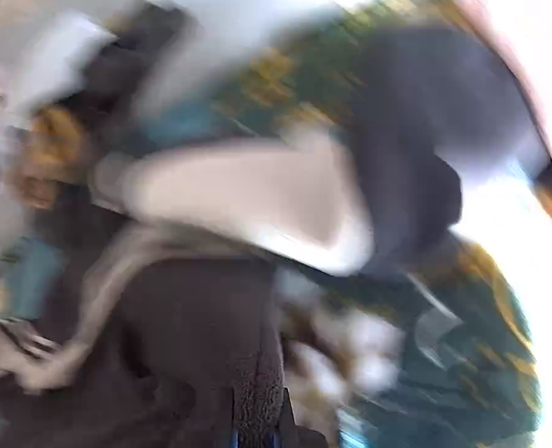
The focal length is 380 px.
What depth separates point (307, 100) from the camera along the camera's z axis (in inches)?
11.72

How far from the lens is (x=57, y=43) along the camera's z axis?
40.2 centimetres

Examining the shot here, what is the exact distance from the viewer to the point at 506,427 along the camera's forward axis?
0.133 metres

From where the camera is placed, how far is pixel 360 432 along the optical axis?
174 mm

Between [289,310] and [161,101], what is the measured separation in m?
0.340

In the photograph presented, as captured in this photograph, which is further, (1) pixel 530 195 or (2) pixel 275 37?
(2) pixel 275 37

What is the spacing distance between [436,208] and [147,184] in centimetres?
14.9

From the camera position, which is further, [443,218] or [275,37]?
[275,37]

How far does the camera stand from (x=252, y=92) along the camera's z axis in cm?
34.2

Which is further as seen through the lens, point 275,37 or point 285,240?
point 275,37

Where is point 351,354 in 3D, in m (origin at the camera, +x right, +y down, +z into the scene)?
(0.043, 0.071, 0.198)

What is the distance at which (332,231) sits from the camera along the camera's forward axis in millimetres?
175

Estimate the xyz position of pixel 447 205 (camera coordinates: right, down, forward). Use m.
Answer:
(0.084, -0.012, 0.173)

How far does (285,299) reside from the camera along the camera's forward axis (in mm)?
239

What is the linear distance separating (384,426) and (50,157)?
49.1 cm

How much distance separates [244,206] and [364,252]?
62 mm

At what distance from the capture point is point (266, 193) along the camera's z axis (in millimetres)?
189

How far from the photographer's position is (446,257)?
7.42 inches

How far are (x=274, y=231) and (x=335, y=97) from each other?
0.153m

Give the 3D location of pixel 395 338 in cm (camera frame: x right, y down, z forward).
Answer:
(6.4, 5.9, 18.8)

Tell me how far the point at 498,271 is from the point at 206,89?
0.337 meters
